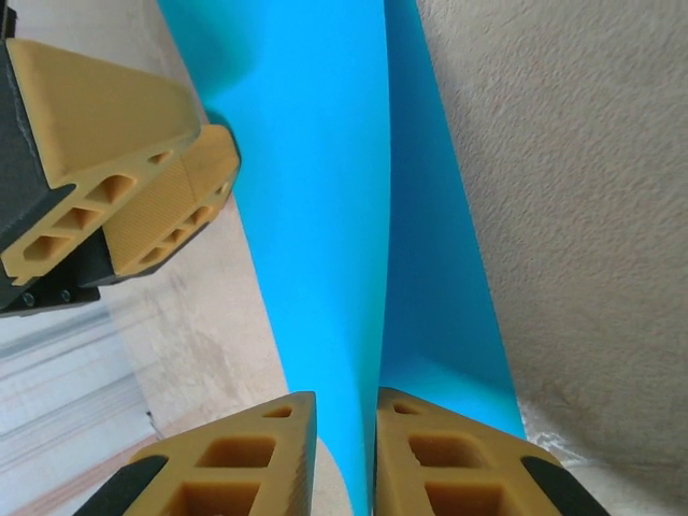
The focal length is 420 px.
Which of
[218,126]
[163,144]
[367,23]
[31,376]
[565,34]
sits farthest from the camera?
[31,376]

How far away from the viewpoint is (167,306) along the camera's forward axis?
0.312m

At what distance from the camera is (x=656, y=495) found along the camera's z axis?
0.074 m

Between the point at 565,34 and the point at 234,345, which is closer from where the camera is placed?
the point at 565,34

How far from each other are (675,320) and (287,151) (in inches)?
3.80

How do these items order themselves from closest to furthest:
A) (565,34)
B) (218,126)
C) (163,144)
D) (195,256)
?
(565,34) → (163,144) → (218,126) → (195,256)

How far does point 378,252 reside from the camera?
0.344 feet

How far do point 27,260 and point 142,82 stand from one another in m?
0.053

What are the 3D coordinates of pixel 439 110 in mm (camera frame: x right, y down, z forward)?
(19, -28, 80)

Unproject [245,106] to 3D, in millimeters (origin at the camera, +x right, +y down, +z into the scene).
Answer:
(-30, -46, 131)

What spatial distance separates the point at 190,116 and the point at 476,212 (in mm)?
78

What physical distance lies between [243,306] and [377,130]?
12.5 centimetres

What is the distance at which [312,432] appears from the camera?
81 mm

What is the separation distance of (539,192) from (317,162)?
0.193 feet

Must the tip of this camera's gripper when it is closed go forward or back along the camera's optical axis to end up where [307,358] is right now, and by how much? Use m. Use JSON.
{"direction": "forward", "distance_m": 0.063}

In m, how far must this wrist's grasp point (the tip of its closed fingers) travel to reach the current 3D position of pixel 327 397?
0.063

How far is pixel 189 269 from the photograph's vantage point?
0.235 metres

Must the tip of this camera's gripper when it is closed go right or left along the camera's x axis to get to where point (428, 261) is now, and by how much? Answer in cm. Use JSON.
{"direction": "right", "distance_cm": 1.9}

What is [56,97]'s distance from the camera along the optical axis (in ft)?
0.303

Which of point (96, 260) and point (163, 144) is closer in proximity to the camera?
point (163, 144)

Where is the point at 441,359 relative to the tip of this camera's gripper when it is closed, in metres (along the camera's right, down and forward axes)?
(0.023, -0.009, 0.007)

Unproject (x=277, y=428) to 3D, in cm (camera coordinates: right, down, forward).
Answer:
(-1.1, 3.0, 7.3)

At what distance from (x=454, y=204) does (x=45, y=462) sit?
29.08 inches

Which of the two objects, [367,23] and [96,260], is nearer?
[367,23]

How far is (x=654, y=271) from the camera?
6.2 centimetres

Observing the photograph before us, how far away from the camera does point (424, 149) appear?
0.086 m

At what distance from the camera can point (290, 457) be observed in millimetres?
64
